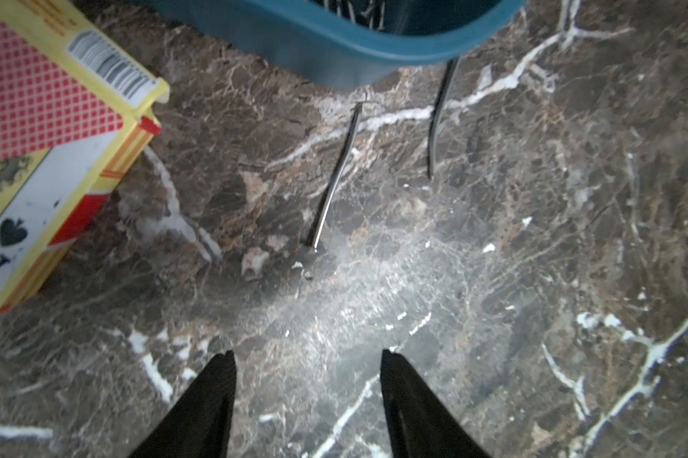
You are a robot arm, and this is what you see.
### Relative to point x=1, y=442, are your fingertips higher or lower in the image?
Higher

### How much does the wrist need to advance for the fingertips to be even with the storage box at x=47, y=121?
0.041 m

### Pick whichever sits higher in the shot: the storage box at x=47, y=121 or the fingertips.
The storage box at x=47, y=121

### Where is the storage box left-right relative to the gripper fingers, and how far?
Left: 0.098 m

